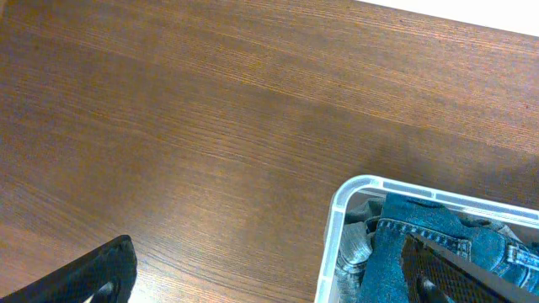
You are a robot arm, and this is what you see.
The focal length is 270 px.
### Could you tell me how far to the left or right the container seen at (365,186) is from the fingers in centimetres? Roughly is fine.
8 centimeters right

### Should the jaws be shifted right to match up with the jeans seen at (480,239)? Reply YES or NO.
YES

### I need the approach-axis distance from the fingertips to the jeans seen at (480,239). I need it in centimetres. Roughly is fine.
10 centimeters

### Estimate how much forward motion is left before the fingertips draw level with the container seen at (365,186). I need it in centimetres. Roughly is fine.
12 centimeters

